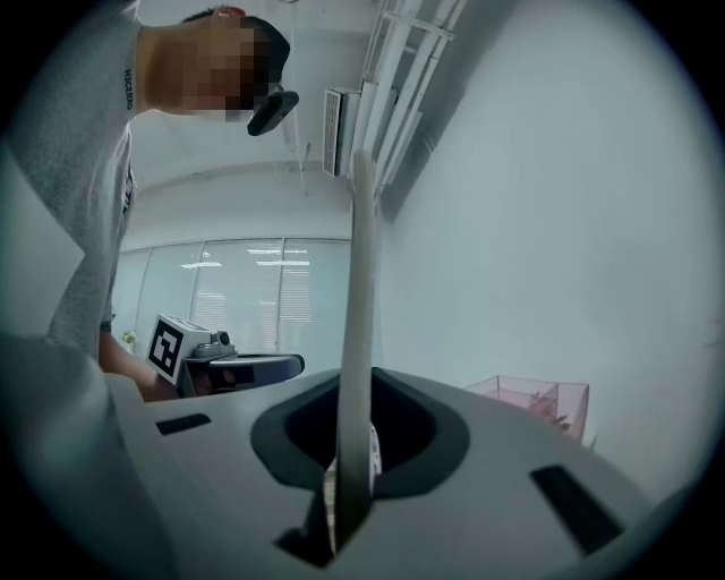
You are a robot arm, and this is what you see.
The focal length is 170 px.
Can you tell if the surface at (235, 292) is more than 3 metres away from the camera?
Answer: No
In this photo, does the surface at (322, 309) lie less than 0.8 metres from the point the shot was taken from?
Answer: No
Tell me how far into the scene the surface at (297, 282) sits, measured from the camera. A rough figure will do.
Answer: 1.7 metres
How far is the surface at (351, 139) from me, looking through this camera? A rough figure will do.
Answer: 1.2 metres
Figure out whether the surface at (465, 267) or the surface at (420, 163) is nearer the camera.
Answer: The surface at (465, 267)
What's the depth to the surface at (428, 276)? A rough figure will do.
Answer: 1.2 metres
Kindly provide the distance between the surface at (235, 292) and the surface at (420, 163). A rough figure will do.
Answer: 2.2 metres
